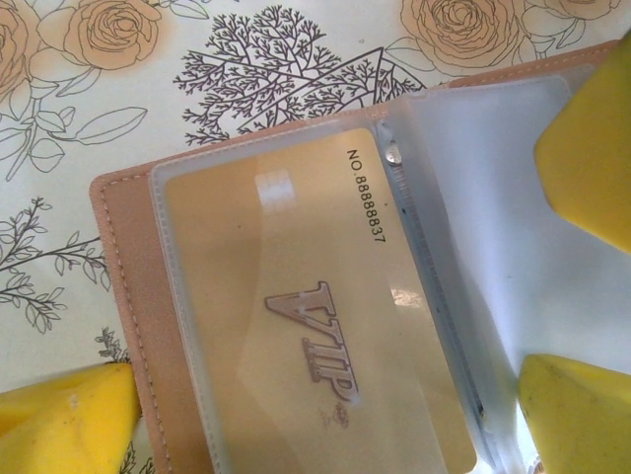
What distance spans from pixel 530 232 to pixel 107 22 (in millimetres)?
135

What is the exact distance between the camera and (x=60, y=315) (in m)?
0.10

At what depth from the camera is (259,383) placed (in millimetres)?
91

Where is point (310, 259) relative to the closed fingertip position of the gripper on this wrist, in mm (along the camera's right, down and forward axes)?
(-4, -29, 1)

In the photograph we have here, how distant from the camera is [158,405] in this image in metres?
0.09

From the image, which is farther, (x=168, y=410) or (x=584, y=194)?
(x=168, y=410)

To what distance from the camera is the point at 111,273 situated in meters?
0.10

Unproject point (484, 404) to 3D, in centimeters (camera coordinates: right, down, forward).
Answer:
(4.1, 4.1, 9.4)

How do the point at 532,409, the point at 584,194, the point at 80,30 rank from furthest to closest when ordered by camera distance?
the point at 80,30, the point at 532,409, the point at 584,194

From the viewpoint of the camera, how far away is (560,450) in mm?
78

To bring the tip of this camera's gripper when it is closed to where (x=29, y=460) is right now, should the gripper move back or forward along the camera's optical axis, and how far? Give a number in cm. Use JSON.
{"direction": "back", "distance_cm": 3.1}

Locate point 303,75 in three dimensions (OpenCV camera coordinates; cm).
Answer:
(-0.5, -4.8, 11.3)

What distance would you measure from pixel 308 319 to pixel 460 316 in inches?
1.53

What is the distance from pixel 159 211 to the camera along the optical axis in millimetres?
96

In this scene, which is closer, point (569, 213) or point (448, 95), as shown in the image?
point (569, 213)

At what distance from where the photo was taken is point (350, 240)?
95 mm

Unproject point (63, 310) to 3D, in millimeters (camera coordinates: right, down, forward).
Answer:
(-66, 19, 98)

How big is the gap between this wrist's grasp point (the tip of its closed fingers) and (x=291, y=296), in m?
0.02

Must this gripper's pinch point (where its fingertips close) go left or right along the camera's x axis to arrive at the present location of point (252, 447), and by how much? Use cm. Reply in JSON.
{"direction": "left", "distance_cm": 1.7}

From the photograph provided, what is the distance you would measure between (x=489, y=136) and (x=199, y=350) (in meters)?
0.09

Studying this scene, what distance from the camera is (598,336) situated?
98mm

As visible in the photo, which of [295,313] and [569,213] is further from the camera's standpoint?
[295,313]

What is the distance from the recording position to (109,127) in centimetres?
10.7

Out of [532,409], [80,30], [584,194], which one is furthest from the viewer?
[80,30]

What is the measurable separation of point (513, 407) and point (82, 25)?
15.8cm

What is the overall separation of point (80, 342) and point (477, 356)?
10.0 centimetres

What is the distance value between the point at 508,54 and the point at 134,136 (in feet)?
0.37
